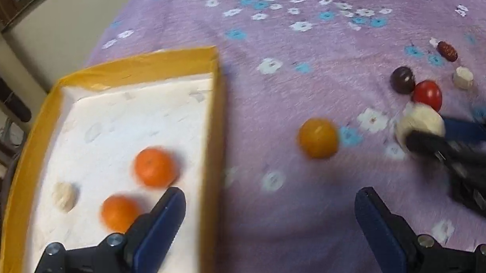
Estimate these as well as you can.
Viewed from the camera, which direction does the brown orange seen at (118, 213) move if it trades places with the dull orange mandarin seen at (317, 137): left or right?
Right.
To swap the brown orange seen at (118, 213) and the dull orange mandarin seen at (317, 137), which way should someone at the camera slide the dull orange mandarin seen at (317, 137), left or right?
Left.
Zoomed in at the bottom of this image and scrolling up, which of the brown orange seen at (118, 213) or the dull orange mandarin seen at (317, 137) comes into view first?
The brown orange.
